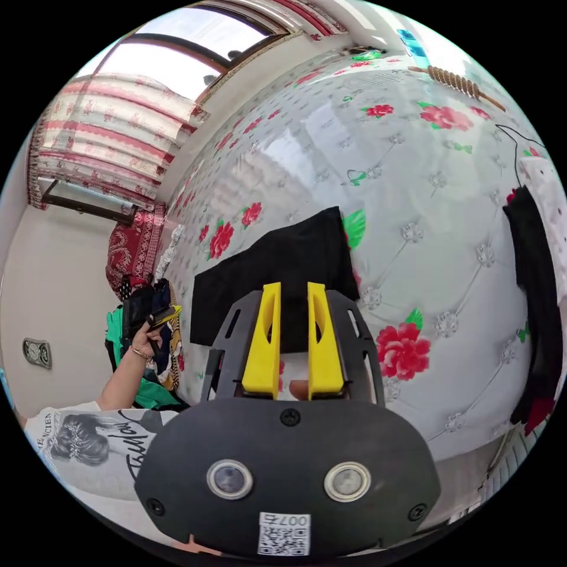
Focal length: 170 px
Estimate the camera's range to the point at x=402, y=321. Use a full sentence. The distance from the camera to the point at x=402, y=321 is 0.201m.
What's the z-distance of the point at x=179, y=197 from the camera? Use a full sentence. The point at x=179, y=197 lies at roughly 1.421m from the camera.
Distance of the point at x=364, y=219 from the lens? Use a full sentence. The z-distance from the camera to the point at x=364, y=219 is 0.261m.
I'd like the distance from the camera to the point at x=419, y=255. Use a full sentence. In camera coordinates, the point at x=419, y=255 has a depth of 0.197m.
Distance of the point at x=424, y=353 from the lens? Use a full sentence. The photo places the point at x=424, y=353 at a depth of 0.171m.
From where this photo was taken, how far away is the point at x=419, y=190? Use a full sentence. The distance from the camera to the point at x=419, y=190 is 0.200m.
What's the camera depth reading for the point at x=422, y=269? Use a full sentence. The point at x=422, y=269 appears at a camera distance of 0.193m.
